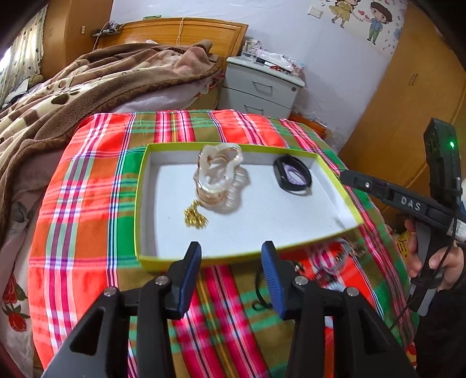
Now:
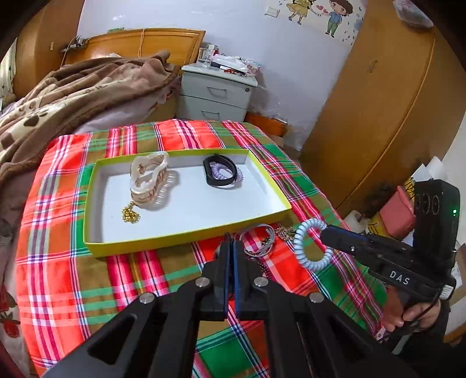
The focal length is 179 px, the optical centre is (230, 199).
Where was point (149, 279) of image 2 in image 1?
[220, 301]
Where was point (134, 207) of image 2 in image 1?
[199, 208]
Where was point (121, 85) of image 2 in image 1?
[164, 69]
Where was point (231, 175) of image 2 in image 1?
[302, 180]
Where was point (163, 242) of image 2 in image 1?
[246, 257]
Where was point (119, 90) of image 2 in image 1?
[161, 73]
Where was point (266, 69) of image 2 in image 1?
[308, 70]
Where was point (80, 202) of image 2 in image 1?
[121, 194]
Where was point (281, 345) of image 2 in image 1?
on the gripper
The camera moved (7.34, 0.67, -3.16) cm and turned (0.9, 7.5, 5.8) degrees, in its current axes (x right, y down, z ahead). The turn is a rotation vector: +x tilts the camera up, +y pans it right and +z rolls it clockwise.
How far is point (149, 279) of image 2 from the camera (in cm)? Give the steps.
Same point in image 1: (220, 301)
Lens distortion: too large to triangulate
Depth: about 17.2 cm
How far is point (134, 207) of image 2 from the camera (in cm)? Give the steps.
Same point in image 1: (199, 208)
Lens distortion: too large to triangulate
Depth: about 22.1 cm
